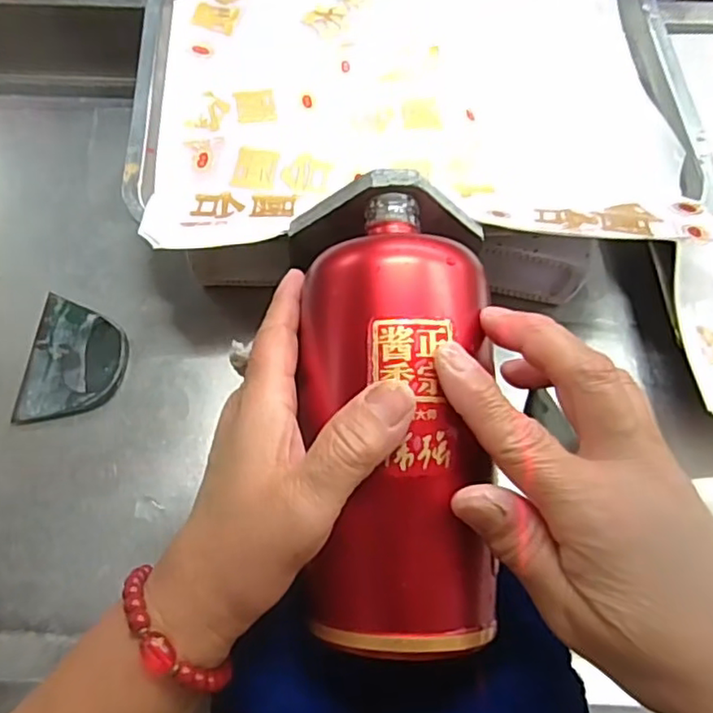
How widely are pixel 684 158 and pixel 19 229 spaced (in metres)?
0.433

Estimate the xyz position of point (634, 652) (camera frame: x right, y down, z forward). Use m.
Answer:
(0.087, 0.093, 0.206)

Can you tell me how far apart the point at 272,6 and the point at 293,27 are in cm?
2.5

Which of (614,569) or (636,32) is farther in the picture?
(636,32)

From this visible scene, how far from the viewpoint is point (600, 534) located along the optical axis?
0.209 m

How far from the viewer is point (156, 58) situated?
1.324 feet

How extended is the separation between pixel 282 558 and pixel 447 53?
36.6 centimetres

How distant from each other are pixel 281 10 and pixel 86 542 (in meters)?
0.379

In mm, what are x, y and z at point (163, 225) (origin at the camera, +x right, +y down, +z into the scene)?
(-105, -71, 334)

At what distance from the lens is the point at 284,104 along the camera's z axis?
1.336 ft

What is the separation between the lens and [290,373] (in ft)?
0.839

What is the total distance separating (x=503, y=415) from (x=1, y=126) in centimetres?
44.2

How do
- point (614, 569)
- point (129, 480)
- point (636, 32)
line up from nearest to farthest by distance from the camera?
point (614, 569)
point (129, 480)
point (636, 32)

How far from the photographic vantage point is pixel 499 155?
401 mm

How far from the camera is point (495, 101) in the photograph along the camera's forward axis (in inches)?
16.67

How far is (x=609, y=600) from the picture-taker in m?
0.207

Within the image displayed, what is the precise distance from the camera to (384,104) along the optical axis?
0.411 m

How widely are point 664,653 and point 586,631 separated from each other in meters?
0.022

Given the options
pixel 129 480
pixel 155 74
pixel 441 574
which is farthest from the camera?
pixel 155 74

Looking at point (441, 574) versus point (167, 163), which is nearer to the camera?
point (441, 574)

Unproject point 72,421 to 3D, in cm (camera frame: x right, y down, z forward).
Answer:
(-17.0, 3.9, 36.2)

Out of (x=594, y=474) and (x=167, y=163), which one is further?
(x=167, y=163)

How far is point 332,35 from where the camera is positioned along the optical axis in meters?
0.441
